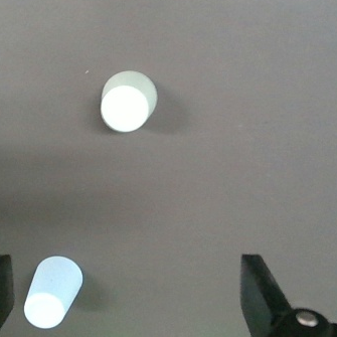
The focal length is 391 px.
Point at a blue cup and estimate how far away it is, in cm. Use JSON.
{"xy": [51, 291], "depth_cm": 54.2}
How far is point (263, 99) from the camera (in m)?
0.543
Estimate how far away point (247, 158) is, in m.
0.564
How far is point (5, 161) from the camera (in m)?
0.577
